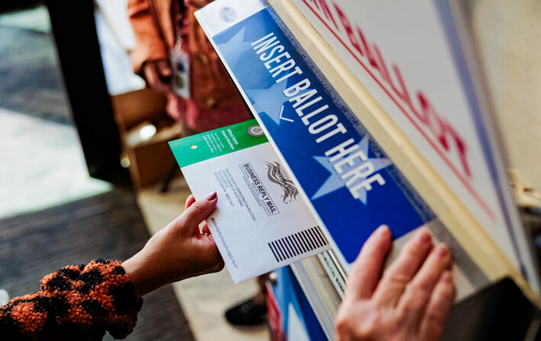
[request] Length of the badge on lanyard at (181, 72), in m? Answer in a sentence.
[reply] It's about 0.12m long.
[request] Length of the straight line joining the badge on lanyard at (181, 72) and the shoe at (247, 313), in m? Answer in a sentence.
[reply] They're about 0.62m apart.
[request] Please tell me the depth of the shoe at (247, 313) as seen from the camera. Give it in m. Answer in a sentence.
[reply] It's about 2.05m away.
